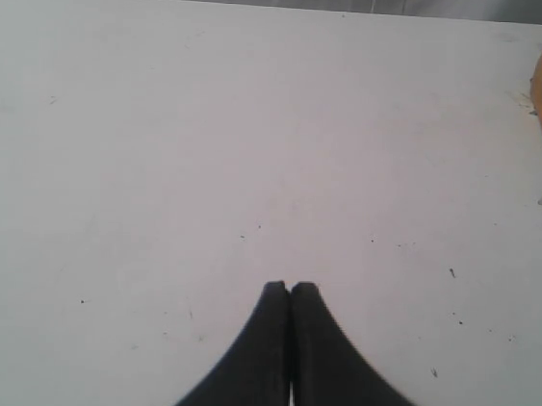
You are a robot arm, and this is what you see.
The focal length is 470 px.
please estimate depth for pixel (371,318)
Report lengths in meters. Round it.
0.28m
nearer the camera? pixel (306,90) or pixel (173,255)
pixel (173,255)
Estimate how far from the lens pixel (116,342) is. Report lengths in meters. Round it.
0.27m
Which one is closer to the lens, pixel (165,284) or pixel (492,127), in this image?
pixel (165,284)
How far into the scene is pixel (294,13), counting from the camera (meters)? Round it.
0.67m
